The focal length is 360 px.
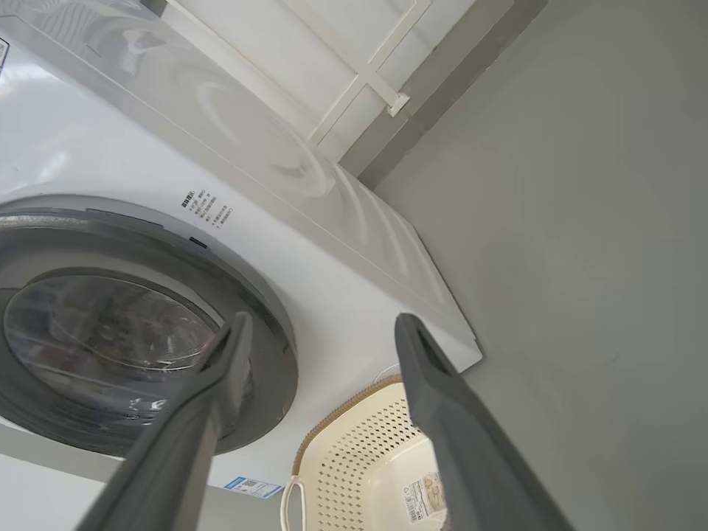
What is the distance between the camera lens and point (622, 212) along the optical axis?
1.933ft

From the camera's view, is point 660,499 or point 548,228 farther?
point 548,228

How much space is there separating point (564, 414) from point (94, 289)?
2.044 feet

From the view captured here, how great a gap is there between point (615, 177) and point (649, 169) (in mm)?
46

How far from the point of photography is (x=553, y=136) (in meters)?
0.802

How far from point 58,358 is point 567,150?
0.949 metres

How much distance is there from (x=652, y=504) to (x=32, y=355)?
0.772 meters

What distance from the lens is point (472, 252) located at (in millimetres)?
798

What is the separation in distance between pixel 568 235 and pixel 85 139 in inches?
27.12

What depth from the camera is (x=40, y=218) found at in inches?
12.84

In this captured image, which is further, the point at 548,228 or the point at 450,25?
the point at 450,25

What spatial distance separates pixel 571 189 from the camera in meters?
0.691

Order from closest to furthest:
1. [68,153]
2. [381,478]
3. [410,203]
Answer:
1. [68,153]
2. [381,478]
3. [410,203]

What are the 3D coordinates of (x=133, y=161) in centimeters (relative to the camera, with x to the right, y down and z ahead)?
(-21.8, -10.4, 34.3)

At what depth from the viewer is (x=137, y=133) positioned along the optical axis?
33.6 centimetres

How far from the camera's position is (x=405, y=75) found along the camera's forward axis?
1358mm

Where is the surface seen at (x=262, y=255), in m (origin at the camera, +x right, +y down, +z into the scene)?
(-0.107, -0.012, 0.415)

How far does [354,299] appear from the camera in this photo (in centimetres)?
46.9

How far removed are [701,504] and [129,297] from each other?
25.52 inches

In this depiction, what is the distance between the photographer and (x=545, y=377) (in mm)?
532

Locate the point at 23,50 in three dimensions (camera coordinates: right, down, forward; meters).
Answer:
(-0.284, -0.188, 0.286)

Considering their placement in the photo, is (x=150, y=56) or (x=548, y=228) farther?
(x=548, y=228)

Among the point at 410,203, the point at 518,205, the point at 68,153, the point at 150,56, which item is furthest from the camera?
the point at 410,203
